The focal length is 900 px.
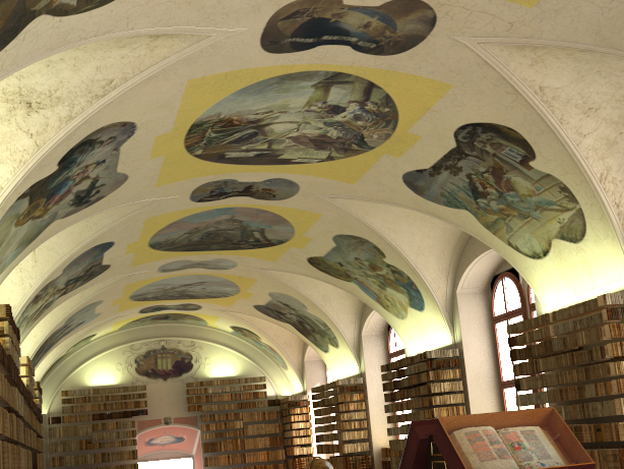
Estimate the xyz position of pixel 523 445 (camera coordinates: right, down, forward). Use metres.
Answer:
(1.97, 1.95, 8.26)

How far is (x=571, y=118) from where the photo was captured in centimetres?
1451

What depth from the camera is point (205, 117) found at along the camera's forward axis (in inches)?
597

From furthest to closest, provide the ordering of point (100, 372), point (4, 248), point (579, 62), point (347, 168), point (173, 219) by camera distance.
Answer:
point (100, 372) → point (173, 219) → point (347, 168) → point (4, 248) → point (579, 62)

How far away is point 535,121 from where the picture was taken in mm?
14712

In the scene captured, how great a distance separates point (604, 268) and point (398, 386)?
9180 millimetres

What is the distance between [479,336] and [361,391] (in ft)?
26.3

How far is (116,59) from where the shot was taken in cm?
1193

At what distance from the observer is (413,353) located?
83.7 feet

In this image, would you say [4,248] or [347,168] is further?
[347,168]

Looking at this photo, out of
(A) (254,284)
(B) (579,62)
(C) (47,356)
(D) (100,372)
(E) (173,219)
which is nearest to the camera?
(B) (579,62)

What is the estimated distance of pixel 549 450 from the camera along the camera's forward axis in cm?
823

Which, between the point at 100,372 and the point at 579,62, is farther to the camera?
the point at 100,372

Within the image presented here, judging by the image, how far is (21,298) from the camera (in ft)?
65.8

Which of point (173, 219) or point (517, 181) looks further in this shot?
point (173, 219)

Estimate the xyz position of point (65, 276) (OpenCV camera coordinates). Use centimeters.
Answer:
(-594, 101, 2170)

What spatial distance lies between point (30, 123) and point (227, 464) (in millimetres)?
26949

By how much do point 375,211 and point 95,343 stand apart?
20319 millimetres

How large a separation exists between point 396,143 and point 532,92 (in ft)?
11.5

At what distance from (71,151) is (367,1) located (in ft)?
16.0

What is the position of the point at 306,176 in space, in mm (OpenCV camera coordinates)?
(-118, -1226, 19289)

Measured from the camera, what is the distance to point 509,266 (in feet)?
72.1

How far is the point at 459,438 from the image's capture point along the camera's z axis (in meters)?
8.24
